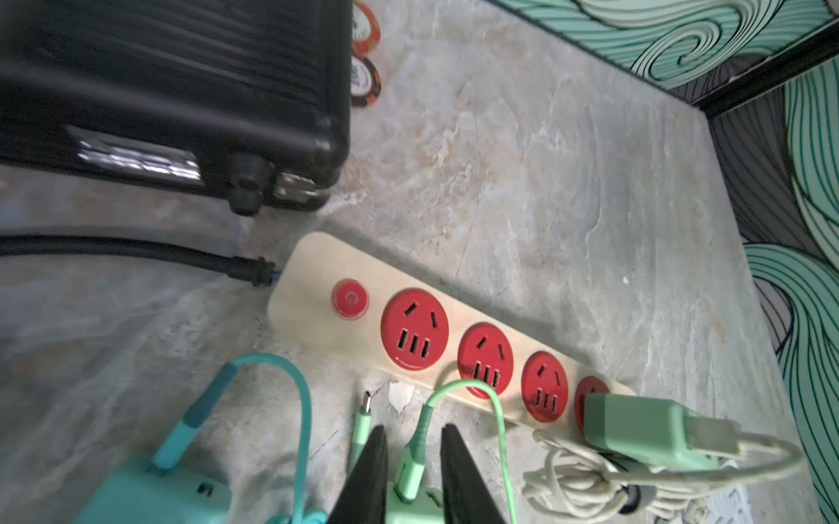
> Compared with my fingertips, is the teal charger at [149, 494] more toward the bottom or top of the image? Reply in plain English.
The teal charger at [149, 494] is nearer the bottom of the image than the fingertips.
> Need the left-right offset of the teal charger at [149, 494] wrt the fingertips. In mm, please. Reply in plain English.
The left/right displacement of the teal charger at [149, 494] relative to the tool tip is 88 mm left.
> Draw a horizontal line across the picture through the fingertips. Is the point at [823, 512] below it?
Yes.
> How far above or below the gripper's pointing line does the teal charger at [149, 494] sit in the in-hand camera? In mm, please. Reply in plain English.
In the wrist camera image, the vertical offset of the teal charger at [149, 494] from the gripper's pointing line is 19 mm down.
